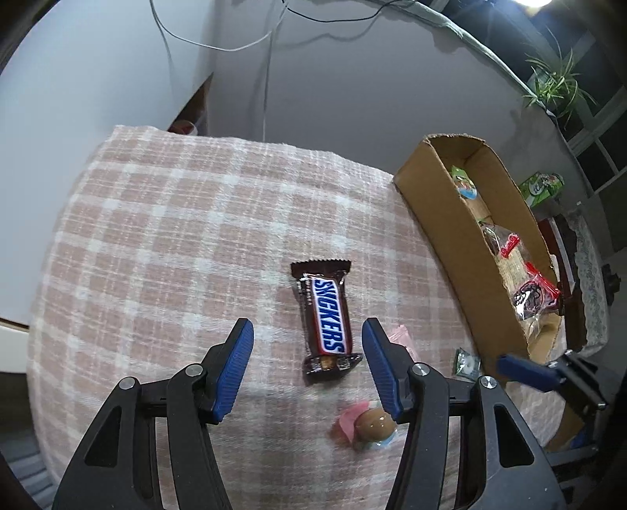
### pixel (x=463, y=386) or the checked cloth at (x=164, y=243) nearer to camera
pixel (x=463, y=386)

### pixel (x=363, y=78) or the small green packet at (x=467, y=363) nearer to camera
the small green packet at (x=467, y=363)

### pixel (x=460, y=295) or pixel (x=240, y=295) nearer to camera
pixel (x=240, y=295)

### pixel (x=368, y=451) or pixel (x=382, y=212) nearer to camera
pixel (x=368, y=451)

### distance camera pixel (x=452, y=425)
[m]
0.156 meters

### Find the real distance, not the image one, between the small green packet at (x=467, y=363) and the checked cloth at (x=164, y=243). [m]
0.278 meters

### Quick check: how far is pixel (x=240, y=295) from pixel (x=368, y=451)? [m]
0.150 meters

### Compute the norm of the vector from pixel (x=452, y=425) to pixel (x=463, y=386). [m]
0.161 meters

